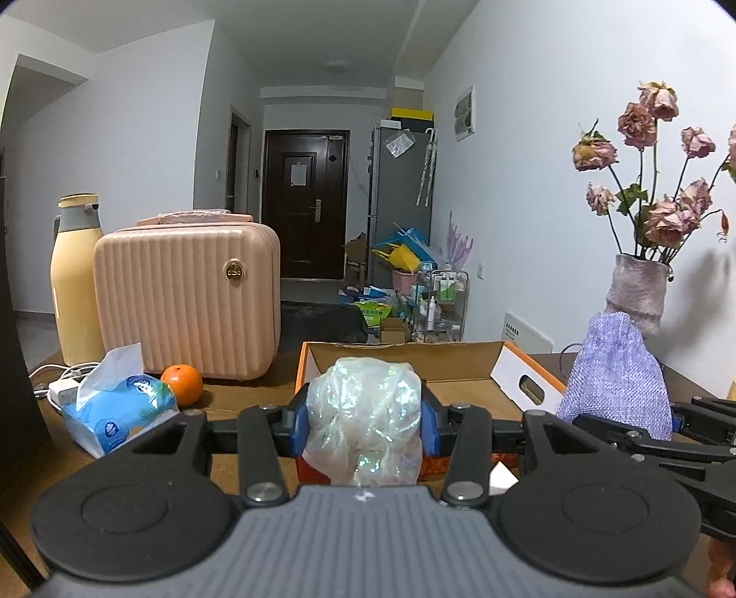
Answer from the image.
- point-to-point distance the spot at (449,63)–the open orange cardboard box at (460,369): 108.8 inches
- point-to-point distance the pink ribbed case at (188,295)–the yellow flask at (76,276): 9.5 inches
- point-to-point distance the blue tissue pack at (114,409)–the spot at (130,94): 122.6 inches
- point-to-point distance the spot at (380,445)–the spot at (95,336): 23.6 inches
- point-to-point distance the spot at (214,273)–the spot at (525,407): 18.7 inches
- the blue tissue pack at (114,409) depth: 11.7 inches
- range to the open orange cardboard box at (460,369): 21.2 inches
